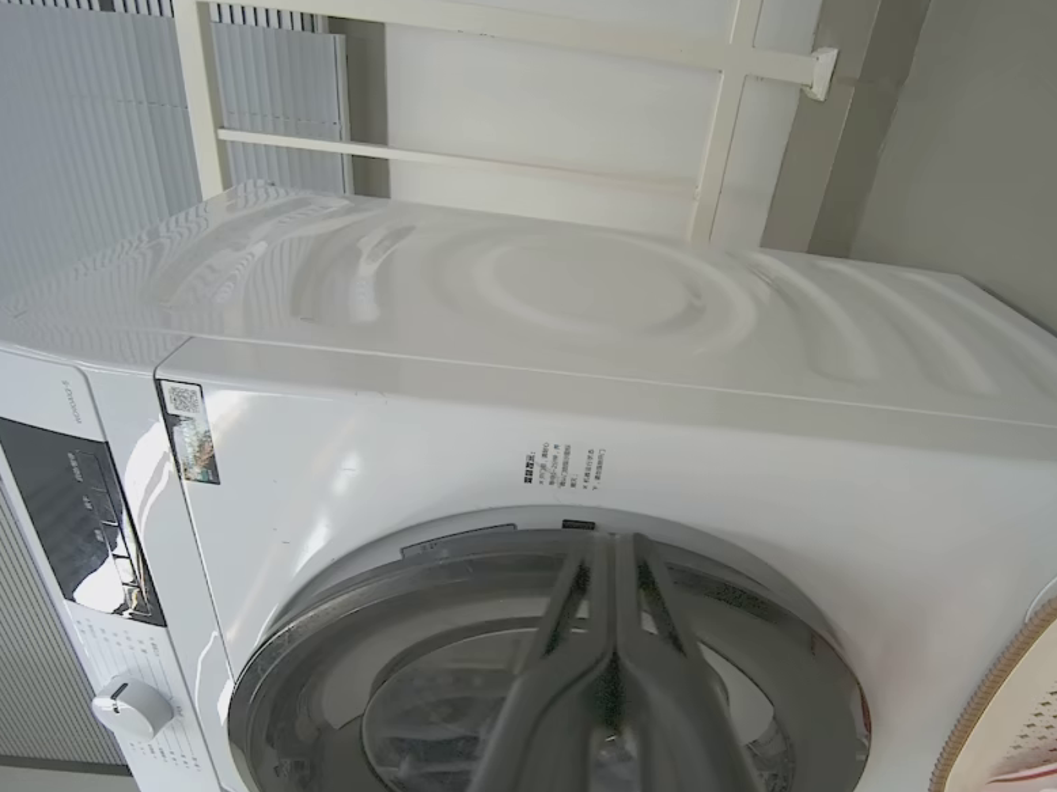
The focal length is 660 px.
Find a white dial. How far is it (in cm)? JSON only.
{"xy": [132, 708], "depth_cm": 53.4}
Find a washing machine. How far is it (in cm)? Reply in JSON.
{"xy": [337, 400], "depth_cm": 39.0}
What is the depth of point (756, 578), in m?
0.438
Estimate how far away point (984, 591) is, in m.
0.473
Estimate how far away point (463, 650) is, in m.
0.495
